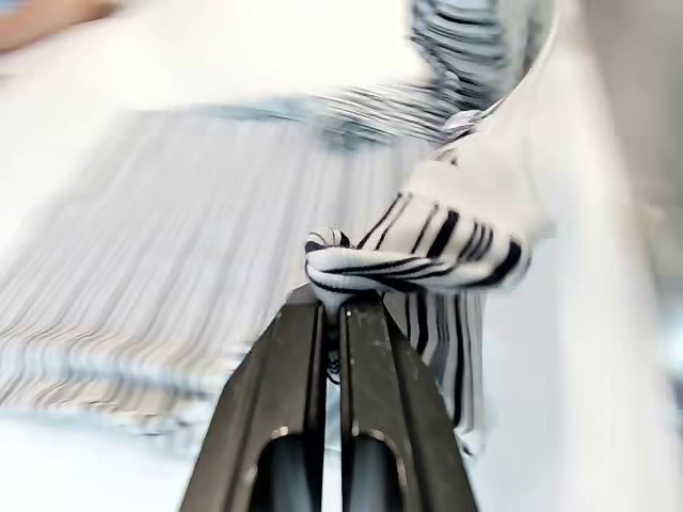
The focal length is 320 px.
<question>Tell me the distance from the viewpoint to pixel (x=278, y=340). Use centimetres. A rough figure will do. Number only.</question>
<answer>7</answer>
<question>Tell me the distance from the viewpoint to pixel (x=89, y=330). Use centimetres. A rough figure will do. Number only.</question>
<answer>22</answer>
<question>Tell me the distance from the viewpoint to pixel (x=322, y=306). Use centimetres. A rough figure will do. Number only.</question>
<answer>8</answer>
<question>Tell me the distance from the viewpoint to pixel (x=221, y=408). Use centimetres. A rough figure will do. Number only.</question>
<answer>6</answer>
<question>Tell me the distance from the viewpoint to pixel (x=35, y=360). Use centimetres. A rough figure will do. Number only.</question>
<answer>21</answer>
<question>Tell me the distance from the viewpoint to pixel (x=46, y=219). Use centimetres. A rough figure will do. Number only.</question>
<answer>31</answer>
